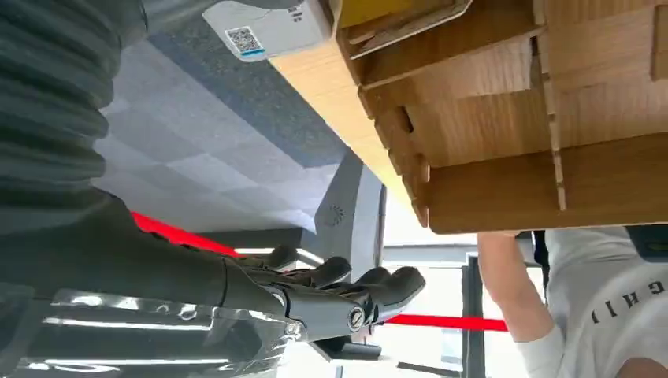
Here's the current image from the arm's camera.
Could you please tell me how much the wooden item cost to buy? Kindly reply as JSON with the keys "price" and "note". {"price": null, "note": "The price can't be told from the photo."}
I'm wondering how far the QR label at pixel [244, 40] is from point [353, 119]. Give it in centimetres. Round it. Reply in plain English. 16 centimeters or so.
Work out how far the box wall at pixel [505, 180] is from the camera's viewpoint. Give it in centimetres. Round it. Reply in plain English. 26 centimeters.
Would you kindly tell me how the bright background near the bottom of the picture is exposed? It looks overexposed, with much of it washed out to white.
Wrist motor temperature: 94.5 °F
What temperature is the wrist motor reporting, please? The wrist motor is reporting 94.5 °F.
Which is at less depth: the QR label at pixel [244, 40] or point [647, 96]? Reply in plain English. Point [647, 96] is closer.
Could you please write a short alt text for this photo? A dark robotic hand reaches out beside a wooden compartment structure, with a person in a light top nearby.
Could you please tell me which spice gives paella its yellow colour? Saffron
